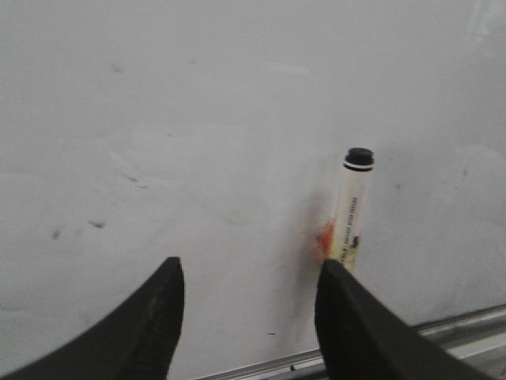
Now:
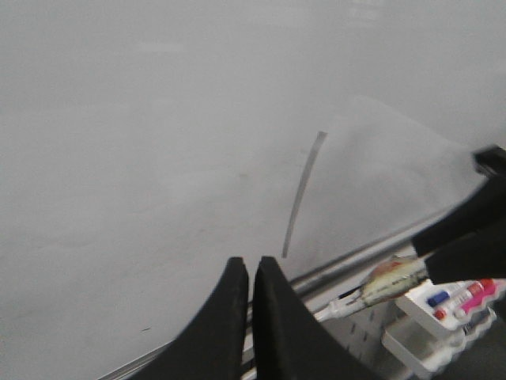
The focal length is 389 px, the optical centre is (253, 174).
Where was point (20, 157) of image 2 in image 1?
[212, 124]
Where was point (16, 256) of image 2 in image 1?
[183, 224]
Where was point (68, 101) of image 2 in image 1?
[264, 76]
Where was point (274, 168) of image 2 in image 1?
[432, 186]
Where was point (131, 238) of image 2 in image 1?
[282, 231]
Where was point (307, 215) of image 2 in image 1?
[453, 250]
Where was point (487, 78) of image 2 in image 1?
out of view
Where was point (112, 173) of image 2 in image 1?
[282, 158]
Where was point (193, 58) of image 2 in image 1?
[382, 49]
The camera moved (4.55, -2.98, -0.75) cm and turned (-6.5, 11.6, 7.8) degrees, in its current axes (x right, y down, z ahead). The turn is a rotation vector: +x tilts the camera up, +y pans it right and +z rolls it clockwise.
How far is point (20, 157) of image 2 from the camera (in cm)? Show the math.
In image 1: (212, 124)
Lens distortion: small
Without the rotation = (212, 124) rotated by (6.5, -11.6, -7.8) degrees = (118, 87)
Parallax in x = 118 − 20 = 98 px
Pixels from centre = 118 − 253 = -135 px
Depth = (focal length × move right − pixels from centre × move ahead) ÷ parallax = (389 × 4.55 − (-135) × (-0.75)) ÷ 98 = (1769.95 − 101.25) ÷ 98 = 1668.7 ÷ 98 = 17.0 cm
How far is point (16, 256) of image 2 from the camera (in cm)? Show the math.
In image 1: (183, 224)
Lens distortion: small
Without the rotation = (183, 224) rotated by (6.5, -11.6, -7.8) degrees = (104, 196)
Parallax in x = 104 − 16 = 88 px
Pixels from centre = 104 − 253 = -149 px
Depth = (focal length × move right − pixels from centre × move ahead) ÷ parallax = (389 × 4.55 − (-149) × (-0.75)) ÷ 88 = (1769.95 − 111.75) ÷ 88 = 1658.2 ÷ 88 = 18.8 cm
